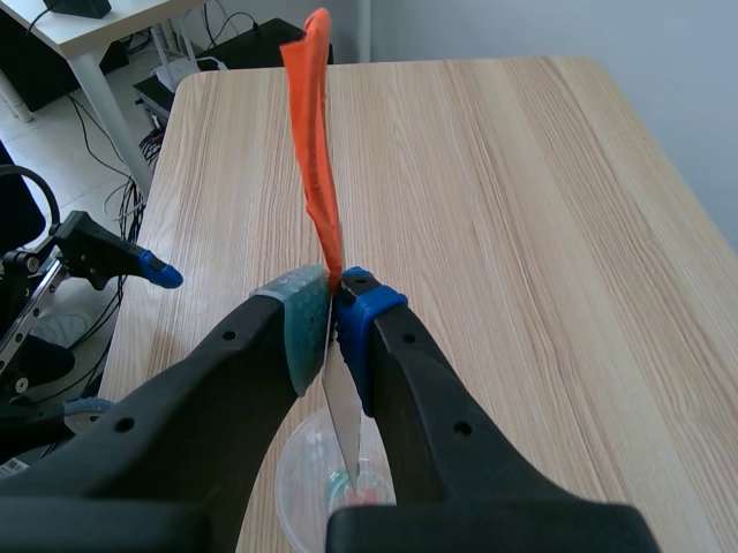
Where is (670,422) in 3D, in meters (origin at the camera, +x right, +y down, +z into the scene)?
(0.233, 0.118, 0.354)

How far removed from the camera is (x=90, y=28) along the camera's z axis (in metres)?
0.674

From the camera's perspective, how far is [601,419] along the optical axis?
355 millimetres

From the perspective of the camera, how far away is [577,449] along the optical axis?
0.342 m

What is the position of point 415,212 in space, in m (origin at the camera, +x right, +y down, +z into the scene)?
(0.042, -0.066, 0.484)

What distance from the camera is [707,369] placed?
0.380m

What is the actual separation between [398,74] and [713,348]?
1.634ft

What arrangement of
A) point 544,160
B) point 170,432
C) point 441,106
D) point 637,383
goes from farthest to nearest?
point 441,106, point 544,160, point 637,383, point 170,432

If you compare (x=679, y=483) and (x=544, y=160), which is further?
(x=544, y=160)

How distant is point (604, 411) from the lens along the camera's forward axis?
0.359 metres

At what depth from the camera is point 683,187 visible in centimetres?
50.5

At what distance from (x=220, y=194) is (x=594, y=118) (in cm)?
47.4

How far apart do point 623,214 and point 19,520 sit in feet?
1.765

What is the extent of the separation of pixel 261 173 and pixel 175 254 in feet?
0.443

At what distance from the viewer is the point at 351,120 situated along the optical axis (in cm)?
57.3

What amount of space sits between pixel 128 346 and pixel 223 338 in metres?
0.362

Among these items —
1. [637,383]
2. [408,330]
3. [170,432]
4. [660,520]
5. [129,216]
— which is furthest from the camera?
[129,216]

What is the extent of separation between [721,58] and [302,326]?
2.796ft

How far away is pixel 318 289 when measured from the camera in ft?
0.382

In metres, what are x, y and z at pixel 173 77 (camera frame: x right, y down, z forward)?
(-0.456, -0.442, 1.003)

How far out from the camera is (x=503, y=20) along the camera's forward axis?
0.946 metres

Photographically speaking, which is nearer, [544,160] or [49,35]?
[544,160]

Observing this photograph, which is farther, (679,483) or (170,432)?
(679,483)
